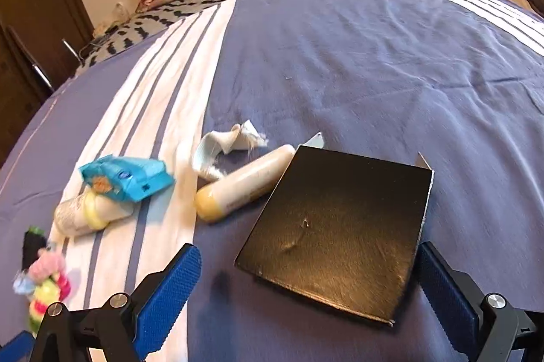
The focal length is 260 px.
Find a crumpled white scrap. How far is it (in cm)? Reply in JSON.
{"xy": [219, 149], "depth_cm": 16.6}
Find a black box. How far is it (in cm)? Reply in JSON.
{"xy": [338, 231], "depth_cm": 10.9}
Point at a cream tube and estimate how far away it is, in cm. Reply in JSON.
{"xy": [243, 181], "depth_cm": 14.5}
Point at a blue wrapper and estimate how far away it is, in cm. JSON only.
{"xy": [128, 181], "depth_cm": 14.4}
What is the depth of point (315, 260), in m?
0.103
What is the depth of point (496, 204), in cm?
11.6
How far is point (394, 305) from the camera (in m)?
0.085
